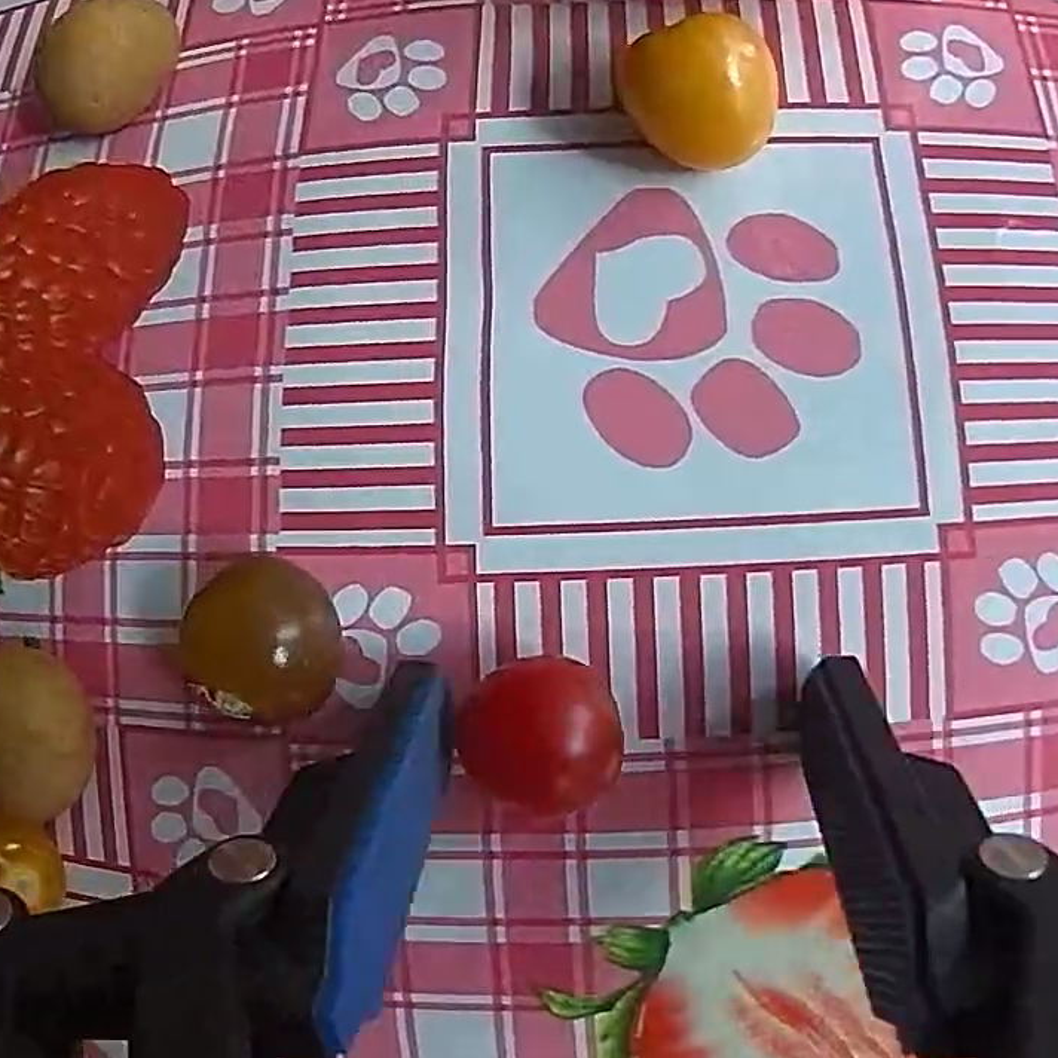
Is the dark tomato near x=263, y=639 the wrong answer to 'which is more to the left in this image, the dark tomato near x=263, y=639 or the red tomato near x=538, y=731?'
Answer:
no
Printed on a clear overhead transparency and flipped over, which side of the brown fruit near x=23, y=731 would the red tomato near x=538, y=731 show up on, left or right?
Answer:
left
After rotating the picture a whole turn, is the brown fruit near x=23, y=731 on the right or left of the dark tomato near x=263, y=639?
Answer:
left
